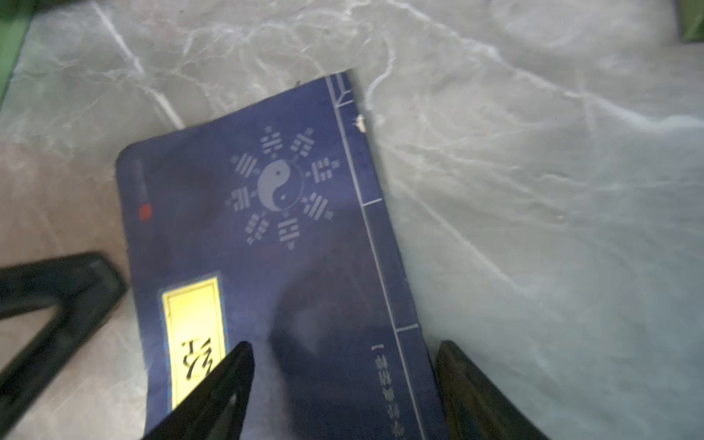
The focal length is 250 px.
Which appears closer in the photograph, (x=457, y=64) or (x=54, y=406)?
(x=457, y=64)

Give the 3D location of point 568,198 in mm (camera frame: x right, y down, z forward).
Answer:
(87, -5, 95)

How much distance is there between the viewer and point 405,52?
0.419ft

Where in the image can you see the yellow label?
[193, 334]

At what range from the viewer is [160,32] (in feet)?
0.616

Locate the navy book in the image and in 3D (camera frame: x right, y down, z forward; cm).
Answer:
(266, 235), at (-3.7, 1.0, 11.8)

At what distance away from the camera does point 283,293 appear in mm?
111

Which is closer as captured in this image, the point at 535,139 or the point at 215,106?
the point at 535,139

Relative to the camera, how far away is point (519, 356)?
0.090 m

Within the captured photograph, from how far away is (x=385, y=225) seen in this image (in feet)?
0.350

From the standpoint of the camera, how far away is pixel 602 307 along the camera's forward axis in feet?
0.283

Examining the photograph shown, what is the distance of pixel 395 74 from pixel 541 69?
63 mm

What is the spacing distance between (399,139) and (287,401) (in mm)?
120

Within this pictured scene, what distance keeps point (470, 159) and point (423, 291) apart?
5.7cm

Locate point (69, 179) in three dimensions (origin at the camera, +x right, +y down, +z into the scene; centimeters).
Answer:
(-20.6, -2.4, 18.5)

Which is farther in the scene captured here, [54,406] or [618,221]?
[54,406]

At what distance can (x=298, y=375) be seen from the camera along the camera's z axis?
0.104 m

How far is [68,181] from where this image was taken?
185mm

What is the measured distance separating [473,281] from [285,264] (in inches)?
3.16
